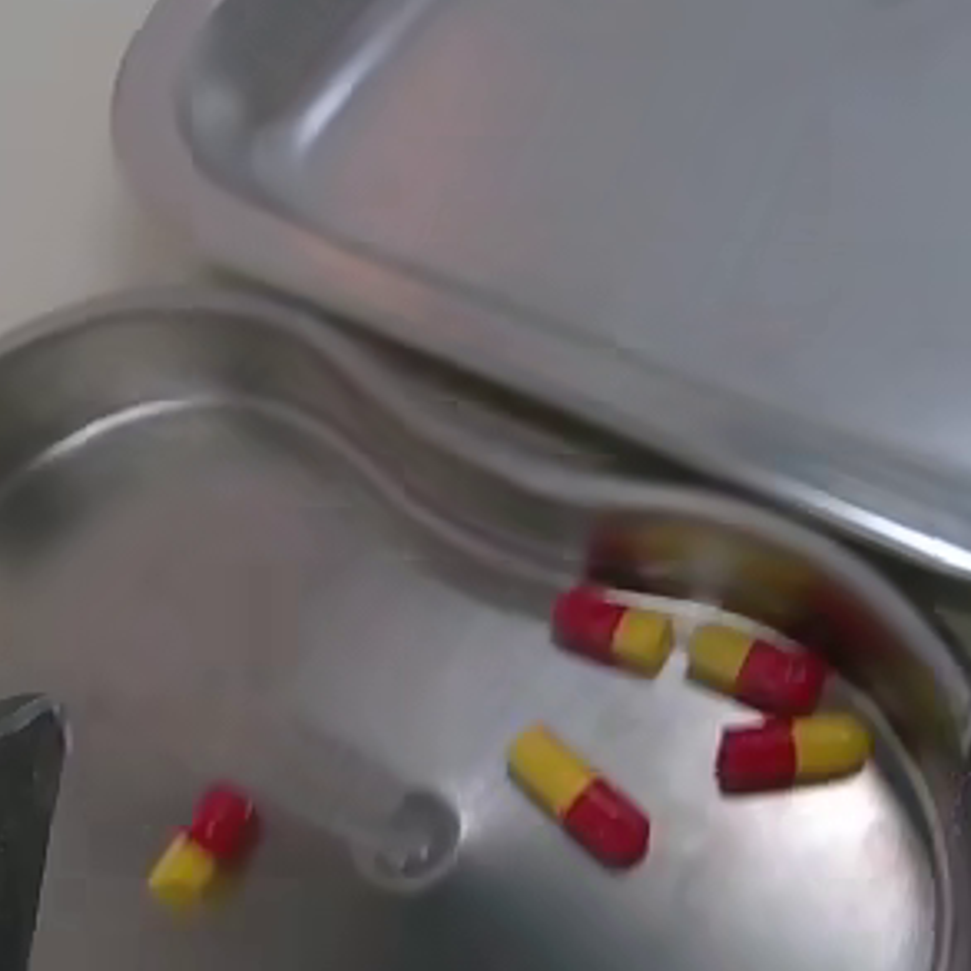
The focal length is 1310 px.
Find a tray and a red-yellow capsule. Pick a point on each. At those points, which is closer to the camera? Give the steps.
Tray: at (180, 515), depth ≈ 21.2 cm
Red-yellow capsule: at (591, 810), depth ≈ 17.5 cm
Depths: 17.5 < 21.2
Closer to the camera: red-yellow capsule
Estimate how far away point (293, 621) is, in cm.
20.1
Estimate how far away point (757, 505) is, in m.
0.171
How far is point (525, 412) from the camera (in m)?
0.188
